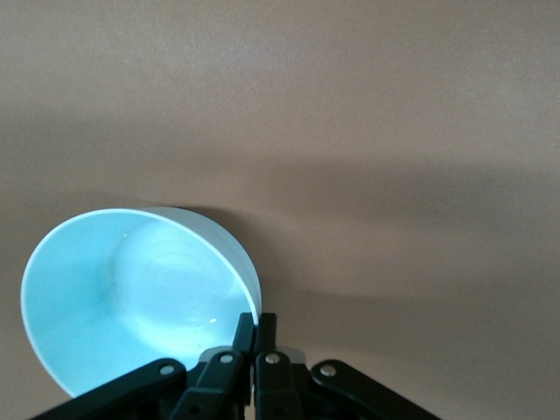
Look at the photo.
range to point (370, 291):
0.19 metres
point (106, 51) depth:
0.17 metres
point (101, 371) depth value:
0.17 metres
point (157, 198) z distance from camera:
0.18 metres
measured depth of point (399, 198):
0.17 metres
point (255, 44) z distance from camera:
0.16 metres
